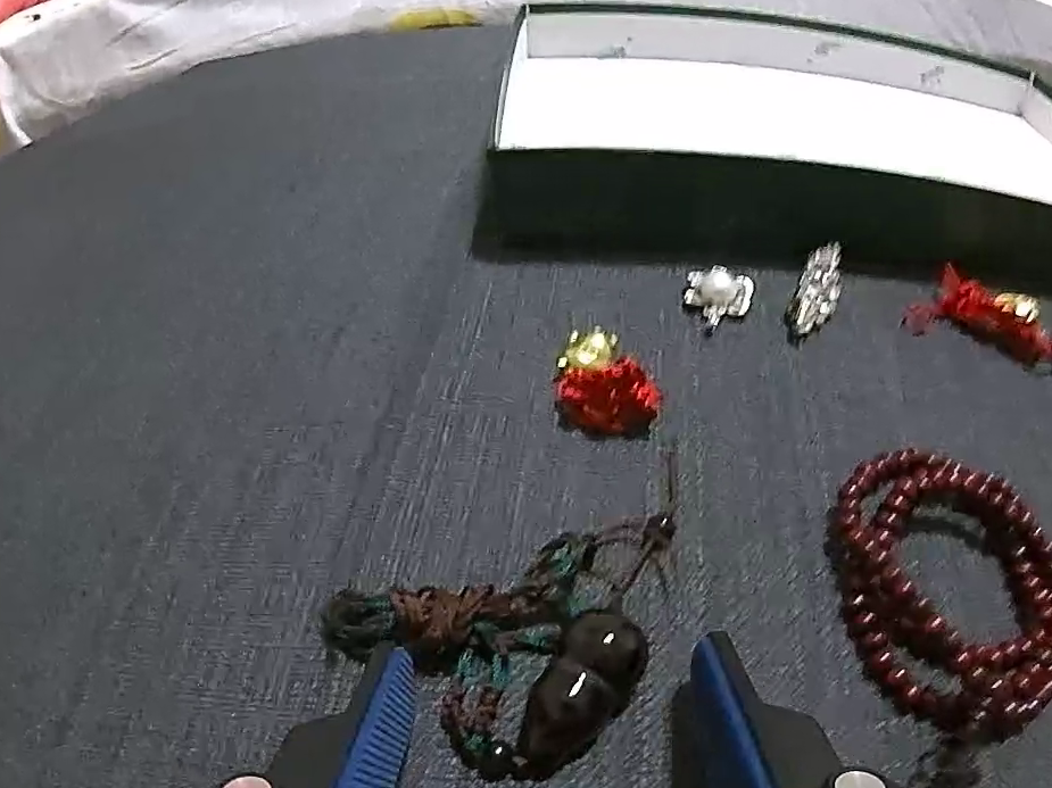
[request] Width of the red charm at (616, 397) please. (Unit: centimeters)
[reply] 1.7 centimeters
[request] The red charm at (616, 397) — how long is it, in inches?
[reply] 0.9 inches
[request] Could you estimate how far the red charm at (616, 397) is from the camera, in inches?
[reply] 6.4 inches
